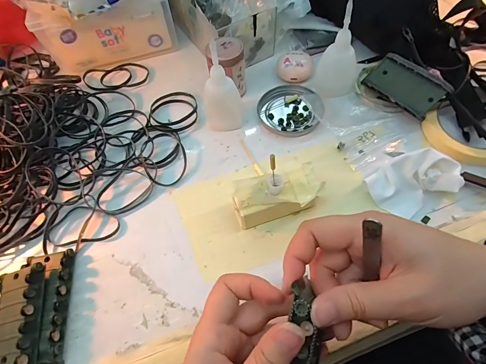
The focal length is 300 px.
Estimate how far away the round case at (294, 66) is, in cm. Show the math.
Opposite edges: (276, 66), (313, 67)
Physical size: about 5.0 cm
Size in the image = sqrt((313 - 276)^2 + (67 - 66)^2) = 37 px
Distance = focal length * physical size / size in the image = 300 * 5.0 / 37 = 40.5 cm
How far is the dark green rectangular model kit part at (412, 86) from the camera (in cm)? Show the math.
Opposite edges: (376, 64), (436, 103)
Physical size: about 8.3 cm
Size in the image = sqrt((436 - 376)^2 + (103 - 64)^2) = 72 px
Distance = focal length * physical size / size in the image = 300 * 8.3 / 72 = 34.6 cm
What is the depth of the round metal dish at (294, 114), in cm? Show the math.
Opposite edges: (256, 110), (324, 110)
Physical size: about 8.3 cm
Size in the image = 324 - 256 = 68 px
Distance = focal length * physical size / size in the image = 300 * 8.3 / 68 = 36.6 cm
